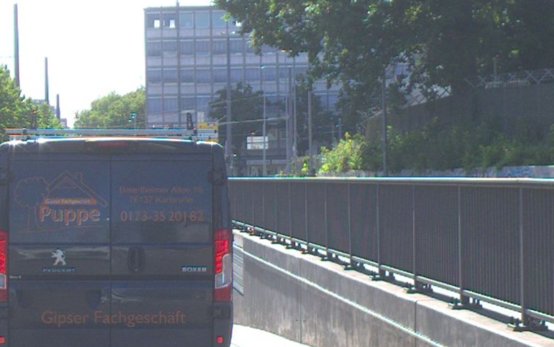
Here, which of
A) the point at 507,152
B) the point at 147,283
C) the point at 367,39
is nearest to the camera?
the point at 147,283

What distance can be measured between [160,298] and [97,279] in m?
0.52

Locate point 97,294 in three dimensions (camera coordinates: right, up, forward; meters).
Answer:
(-1.42, -0.95, 17.74)

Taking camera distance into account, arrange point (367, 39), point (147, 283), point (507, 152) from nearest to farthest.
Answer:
1. point (147, 283)
2. point (507, 152)
3. point (367, 39)

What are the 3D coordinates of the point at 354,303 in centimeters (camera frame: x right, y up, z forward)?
(84, -141, 2457)

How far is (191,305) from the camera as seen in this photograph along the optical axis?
1777 cm

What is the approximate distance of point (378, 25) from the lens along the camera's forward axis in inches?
2725

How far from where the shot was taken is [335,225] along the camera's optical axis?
28948mm

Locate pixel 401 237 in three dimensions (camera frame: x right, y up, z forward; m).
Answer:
(1.24, -0.63, 22.41)

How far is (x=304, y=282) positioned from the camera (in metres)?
30.9

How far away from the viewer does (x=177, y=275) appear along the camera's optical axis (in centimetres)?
1783

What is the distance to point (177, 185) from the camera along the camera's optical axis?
17904 millimetres

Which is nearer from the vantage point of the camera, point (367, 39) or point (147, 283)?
point (147, 283)

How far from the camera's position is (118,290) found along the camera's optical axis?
1781cm

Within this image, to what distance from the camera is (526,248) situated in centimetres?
1576

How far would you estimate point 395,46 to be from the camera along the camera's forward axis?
6940 cm

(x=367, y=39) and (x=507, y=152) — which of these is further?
(x=367, y=39)

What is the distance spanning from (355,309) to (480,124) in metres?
45.7

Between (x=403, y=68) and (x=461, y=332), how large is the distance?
52091 millimetres

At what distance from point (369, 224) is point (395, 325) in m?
4.04

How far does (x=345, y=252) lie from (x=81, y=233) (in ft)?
33.2

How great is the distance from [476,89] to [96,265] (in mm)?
52121
